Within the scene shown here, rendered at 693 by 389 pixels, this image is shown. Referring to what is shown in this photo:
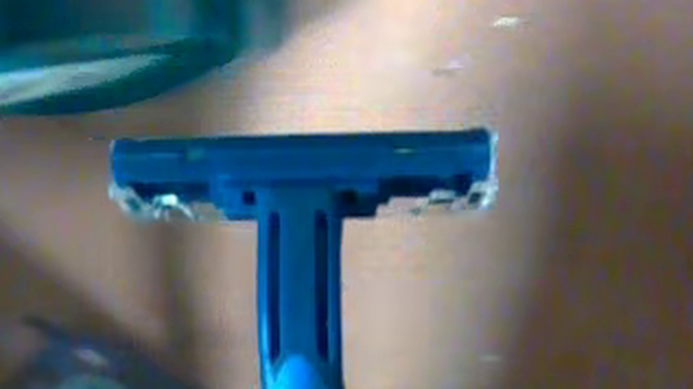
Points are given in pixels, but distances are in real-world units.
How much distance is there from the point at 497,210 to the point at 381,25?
0.137ft

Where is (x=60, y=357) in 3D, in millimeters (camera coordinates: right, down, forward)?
(-72, 41, 169)

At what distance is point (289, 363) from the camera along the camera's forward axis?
0.267 ft

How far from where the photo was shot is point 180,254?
15.6cm

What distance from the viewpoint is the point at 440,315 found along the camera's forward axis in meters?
0.147

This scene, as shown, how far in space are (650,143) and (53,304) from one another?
0.135 meters

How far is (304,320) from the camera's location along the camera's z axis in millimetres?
83

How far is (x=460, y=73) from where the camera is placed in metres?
0.136

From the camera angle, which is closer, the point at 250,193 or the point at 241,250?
the point at 250,193

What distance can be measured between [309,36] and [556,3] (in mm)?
45

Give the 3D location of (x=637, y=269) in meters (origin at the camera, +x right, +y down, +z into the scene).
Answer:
(0.054, 0.014, 0.137)

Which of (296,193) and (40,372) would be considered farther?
(40,372)

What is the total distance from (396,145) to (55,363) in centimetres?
12.2

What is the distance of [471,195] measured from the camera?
0.093 m

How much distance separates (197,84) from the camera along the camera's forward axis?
0.481 feet

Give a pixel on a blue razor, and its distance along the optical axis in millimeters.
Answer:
[298, 298], 84 millimeters

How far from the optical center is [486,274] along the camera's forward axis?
0.144 m

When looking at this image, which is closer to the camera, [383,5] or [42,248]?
[383,5]
